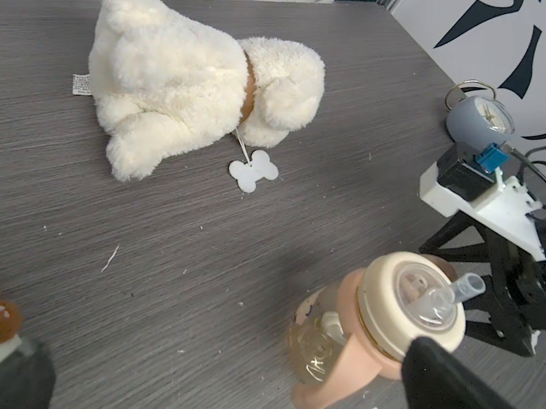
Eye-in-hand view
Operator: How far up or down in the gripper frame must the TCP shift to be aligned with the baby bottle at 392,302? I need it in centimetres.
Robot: down 7.9 centimetres
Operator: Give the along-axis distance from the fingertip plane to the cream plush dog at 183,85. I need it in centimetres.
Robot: about 24.2 centimetres
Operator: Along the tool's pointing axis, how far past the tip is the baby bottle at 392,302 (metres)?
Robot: about 0.088 metres
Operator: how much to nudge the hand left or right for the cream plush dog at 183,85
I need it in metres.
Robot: left 0.032 metres
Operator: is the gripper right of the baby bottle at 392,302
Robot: no
